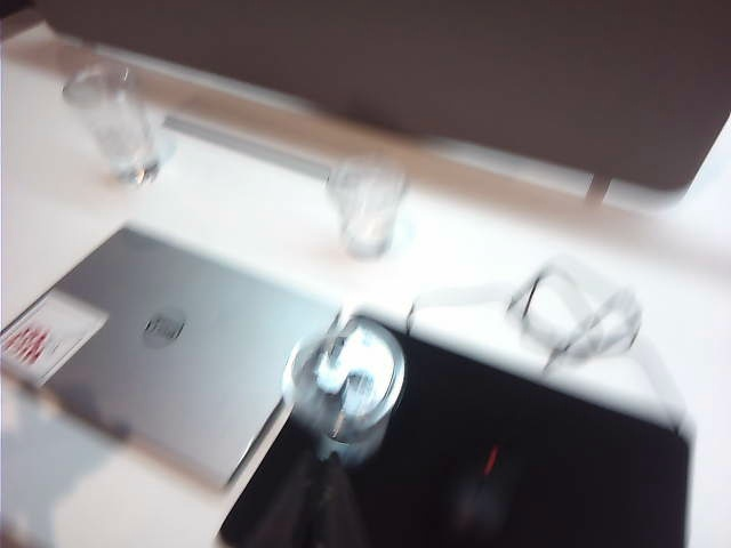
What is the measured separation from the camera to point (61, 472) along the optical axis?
1.611 feet

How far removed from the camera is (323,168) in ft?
2.634

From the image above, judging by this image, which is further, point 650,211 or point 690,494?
point 650,211

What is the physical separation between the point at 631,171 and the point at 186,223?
0.601 metres

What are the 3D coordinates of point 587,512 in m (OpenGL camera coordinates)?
(0.187, -0.208, -0.453)

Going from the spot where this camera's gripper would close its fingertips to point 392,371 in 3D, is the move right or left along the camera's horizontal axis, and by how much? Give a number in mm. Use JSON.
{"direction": "right", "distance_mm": 25}

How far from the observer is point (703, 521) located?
44.9 centimetres

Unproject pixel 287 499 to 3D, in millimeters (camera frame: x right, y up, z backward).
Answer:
(-14, -36, -83)

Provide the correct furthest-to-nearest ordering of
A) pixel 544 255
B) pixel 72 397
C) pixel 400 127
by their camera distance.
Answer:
pixel 400 127 > pixel 544 255 > pixel 72 397

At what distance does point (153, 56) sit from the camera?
98.2 centimetres

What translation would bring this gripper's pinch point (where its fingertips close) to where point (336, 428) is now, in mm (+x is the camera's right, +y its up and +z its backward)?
(-18, -81, -297)

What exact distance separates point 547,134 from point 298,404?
50.9 cm

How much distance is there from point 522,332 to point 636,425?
5.64 inches

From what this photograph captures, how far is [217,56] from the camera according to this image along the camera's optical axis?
898mm

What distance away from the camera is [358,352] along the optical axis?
0.425m

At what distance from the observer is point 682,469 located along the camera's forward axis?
0.476 meters

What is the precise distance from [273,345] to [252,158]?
0.382 metres

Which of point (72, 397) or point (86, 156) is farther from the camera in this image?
point (86, 156)

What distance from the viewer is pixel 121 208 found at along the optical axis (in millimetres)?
744

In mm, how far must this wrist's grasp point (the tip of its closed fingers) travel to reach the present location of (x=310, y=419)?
309

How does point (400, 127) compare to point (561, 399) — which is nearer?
point (561, 399)

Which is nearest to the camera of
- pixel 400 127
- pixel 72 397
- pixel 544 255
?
pixel 72 397

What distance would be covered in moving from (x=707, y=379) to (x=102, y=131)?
786 mm

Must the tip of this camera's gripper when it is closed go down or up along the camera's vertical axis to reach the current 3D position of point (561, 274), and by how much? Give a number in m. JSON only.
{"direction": "up", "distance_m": 0.034}

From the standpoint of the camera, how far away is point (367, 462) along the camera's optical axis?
48.7 cm

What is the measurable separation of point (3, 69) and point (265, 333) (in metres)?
0.906

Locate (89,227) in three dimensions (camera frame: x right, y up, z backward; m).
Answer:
(-0.388, 0.061, -0.717)
